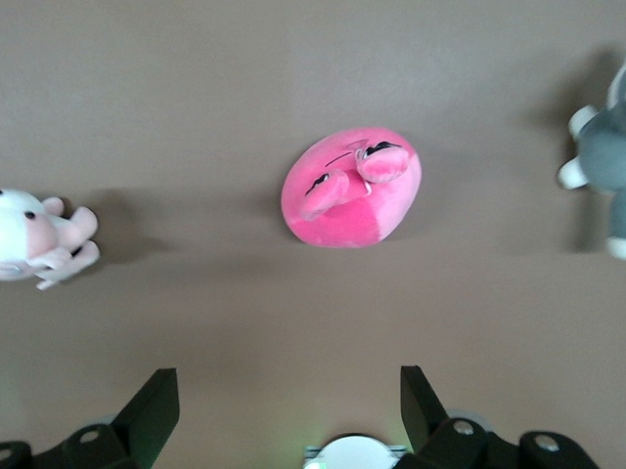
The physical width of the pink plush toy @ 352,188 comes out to 6.8 in.
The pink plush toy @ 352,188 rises 7.8 in from the table.
